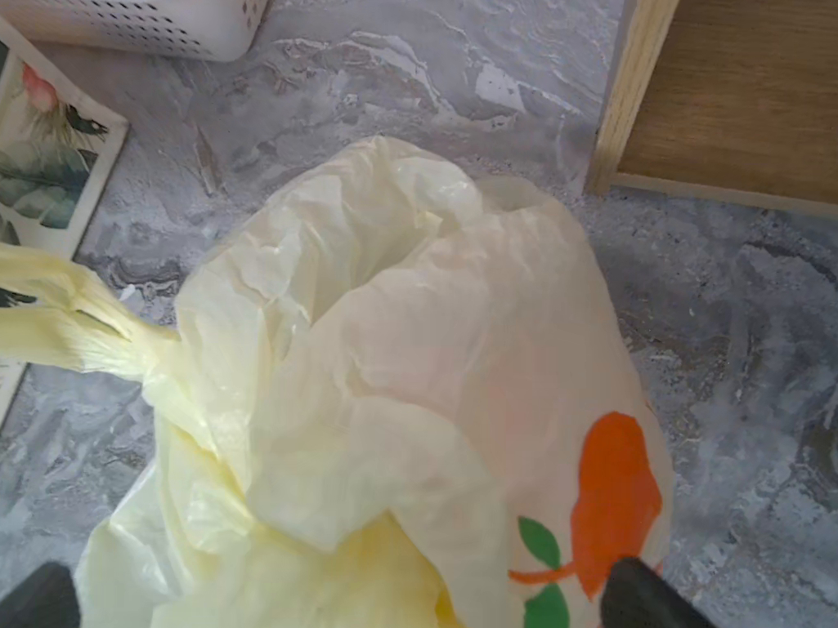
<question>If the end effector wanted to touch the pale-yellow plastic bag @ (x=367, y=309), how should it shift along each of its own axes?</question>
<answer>The hand-frame displacement from the fingertips to the pale-yellow plastic bag @ (x=367, y=309) is 0.8 cm to the right, 2.3 cm up and 5.0 cm forward.</answer>
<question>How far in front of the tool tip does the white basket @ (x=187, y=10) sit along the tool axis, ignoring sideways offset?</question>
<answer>Measured along the approach axis, the fingertips are short of the white basket @ (x=187, y=10) by 26.6 cm.</answer>
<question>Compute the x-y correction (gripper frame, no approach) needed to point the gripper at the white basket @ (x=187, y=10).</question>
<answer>In the end effector's frame, pointing the fingers straight at the white basket @ (x=187, y=10) calls for a shift of 7.7 cm to the left and 7.5 cm up.</answer>
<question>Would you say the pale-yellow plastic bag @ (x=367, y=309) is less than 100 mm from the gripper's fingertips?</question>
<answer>yes</answer>
